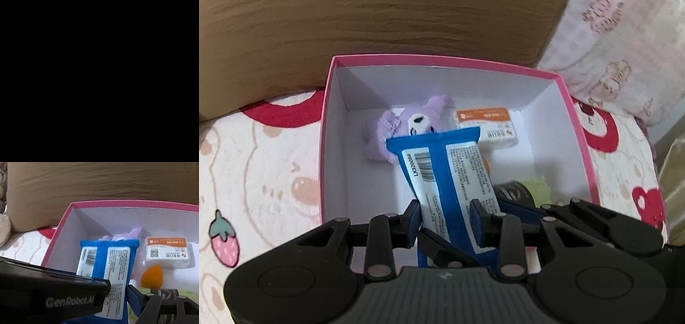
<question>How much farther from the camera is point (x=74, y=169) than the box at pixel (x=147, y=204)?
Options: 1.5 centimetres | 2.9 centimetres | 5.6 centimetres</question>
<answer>5.6 centimetres</answer>
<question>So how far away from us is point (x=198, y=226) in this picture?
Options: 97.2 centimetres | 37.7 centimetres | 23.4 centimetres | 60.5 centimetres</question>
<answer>23.4 centimetres</answer>
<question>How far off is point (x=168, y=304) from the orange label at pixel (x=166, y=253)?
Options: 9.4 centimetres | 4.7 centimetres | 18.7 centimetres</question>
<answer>18.7 centimetres</answer>
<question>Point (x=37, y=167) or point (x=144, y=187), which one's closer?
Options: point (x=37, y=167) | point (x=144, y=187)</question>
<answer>point (x=144, y=187)</answer>
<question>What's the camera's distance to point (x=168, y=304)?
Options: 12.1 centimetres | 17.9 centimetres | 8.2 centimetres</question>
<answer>8.2 centimetres</answer>
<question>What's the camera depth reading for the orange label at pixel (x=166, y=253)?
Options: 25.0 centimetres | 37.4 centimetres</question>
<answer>25.0 centimetres</answer>
